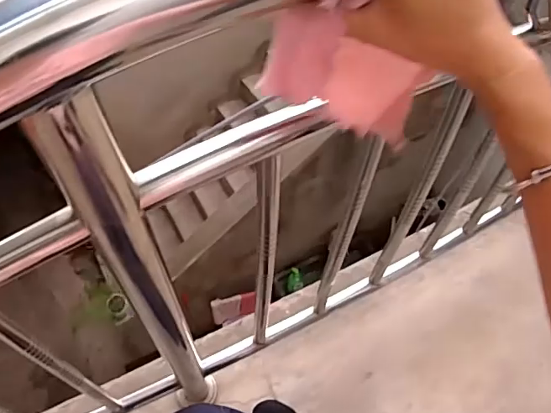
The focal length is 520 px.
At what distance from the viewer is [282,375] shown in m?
1.044

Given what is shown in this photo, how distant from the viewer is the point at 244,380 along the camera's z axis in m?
1.030

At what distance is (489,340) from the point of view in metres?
1.114

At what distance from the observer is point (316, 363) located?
3.469ft
